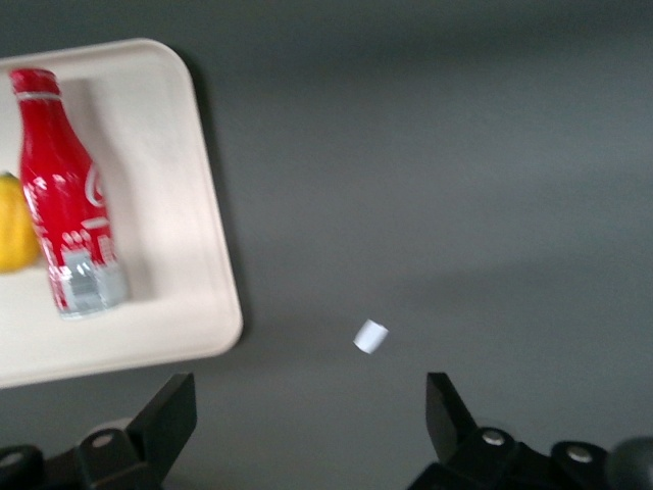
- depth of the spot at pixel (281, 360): 37 cm
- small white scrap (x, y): (369, 335)
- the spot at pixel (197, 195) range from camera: 34 cm
